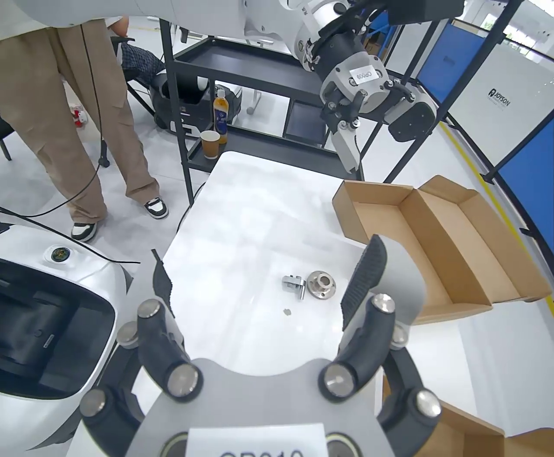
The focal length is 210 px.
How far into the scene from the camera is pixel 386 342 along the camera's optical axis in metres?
0.07

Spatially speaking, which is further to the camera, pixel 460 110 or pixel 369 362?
pixel 460 110

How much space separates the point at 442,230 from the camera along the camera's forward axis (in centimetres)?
44.3

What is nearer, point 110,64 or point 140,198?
point 110,64

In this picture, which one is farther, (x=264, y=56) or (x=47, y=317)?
(x=264, y=56)

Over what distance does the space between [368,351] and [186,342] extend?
0.31 metres

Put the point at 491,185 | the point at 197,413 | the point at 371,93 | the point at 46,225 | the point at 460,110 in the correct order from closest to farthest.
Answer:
1. the point at 197,413
2. the point at 371,93
3. the point at 46,225
4. the point at 491,185
5. the point at 460,110

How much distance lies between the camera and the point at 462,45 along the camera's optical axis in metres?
2.04

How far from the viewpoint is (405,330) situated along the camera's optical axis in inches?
3.01

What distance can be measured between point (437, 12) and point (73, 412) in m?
1.02

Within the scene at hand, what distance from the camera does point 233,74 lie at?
62.2 centimetres

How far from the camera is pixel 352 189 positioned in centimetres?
49.7

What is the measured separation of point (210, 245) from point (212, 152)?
1.838 ft

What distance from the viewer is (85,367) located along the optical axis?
1.825ft

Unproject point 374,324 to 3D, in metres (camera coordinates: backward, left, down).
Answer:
(-0.069, -0.034, 0.034)

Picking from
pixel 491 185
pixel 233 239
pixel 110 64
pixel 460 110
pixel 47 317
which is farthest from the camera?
pixel 460 110

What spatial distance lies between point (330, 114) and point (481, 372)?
1.45 m

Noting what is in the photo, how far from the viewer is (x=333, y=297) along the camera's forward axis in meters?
0.37

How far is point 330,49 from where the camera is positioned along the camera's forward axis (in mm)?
228

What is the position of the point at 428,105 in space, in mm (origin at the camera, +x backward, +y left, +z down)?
(-237, -190, -145)

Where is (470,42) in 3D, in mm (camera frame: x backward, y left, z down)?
(-1938, -2146, -1973)

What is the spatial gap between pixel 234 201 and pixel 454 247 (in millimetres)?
482

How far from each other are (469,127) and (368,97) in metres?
3.10
